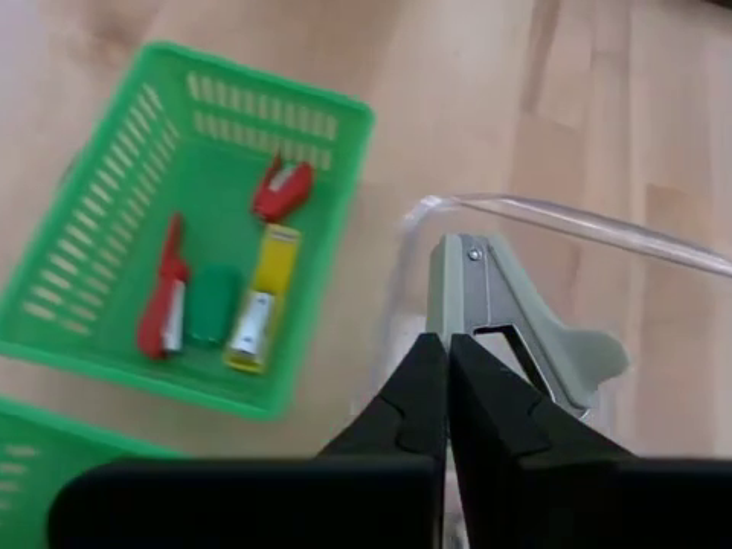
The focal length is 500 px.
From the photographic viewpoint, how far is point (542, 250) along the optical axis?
28.6cm

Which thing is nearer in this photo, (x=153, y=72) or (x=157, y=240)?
(x=153, y=72)

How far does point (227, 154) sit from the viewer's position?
0.911 ft

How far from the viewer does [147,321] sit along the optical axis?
23.6 centimetres

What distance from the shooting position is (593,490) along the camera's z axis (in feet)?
0.135

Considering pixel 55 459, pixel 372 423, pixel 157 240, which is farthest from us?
pixel 157 240

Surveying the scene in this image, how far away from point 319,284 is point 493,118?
0.180m

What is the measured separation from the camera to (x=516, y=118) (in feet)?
1.035

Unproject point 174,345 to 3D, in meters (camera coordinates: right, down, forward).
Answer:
(-0.087, 0.032, 0.233)

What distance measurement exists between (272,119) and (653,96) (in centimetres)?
26.9

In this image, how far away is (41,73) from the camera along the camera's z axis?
0.938 ft

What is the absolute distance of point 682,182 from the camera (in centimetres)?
31.4

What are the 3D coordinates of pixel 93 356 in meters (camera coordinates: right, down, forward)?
(-0.126, 0.038, 0.237)

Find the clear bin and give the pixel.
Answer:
[586,246]

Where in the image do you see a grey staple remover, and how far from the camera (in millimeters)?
[517,327], 126 millimeters

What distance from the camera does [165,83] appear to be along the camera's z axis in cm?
24.5

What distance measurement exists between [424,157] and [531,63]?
0.113 m

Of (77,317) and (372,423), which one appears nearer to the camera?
(372,423)

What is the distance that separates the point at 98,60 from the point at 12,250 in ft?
0.394
